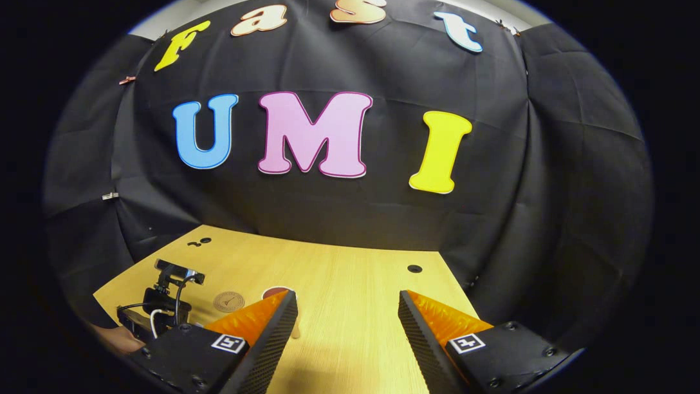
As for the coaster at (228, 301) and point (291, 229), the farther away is point (291, 229).
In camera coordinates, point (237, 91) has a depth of 560 mm.
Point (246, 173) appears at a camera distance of 685 mm.
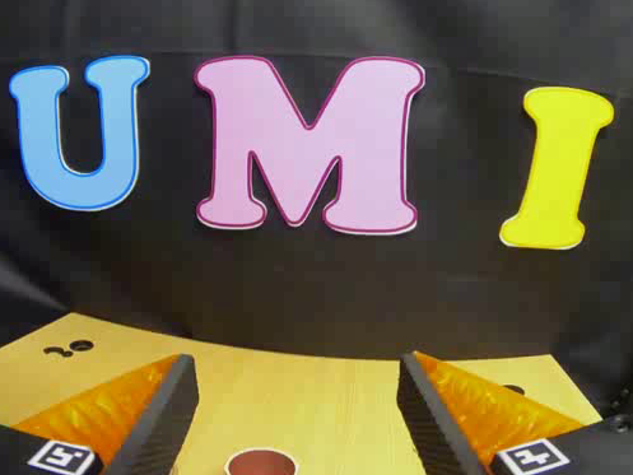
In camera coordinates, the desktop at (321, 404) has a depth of 640 mm.
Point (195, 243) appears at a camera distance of 719 mm.
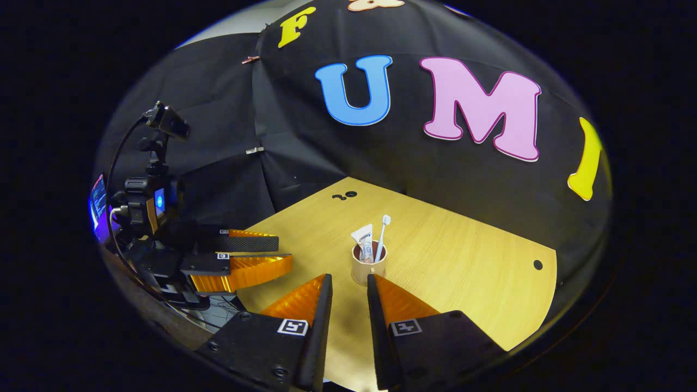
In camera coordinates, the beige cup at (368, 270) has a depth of 345 mm.
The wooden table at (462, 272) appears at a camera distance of 370 mm.
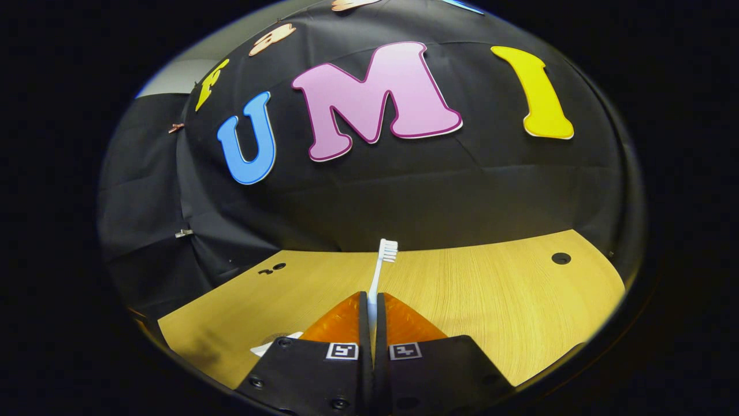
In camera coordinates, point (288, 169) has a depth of 488 mm.
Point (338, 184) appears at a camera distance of 463 mm.
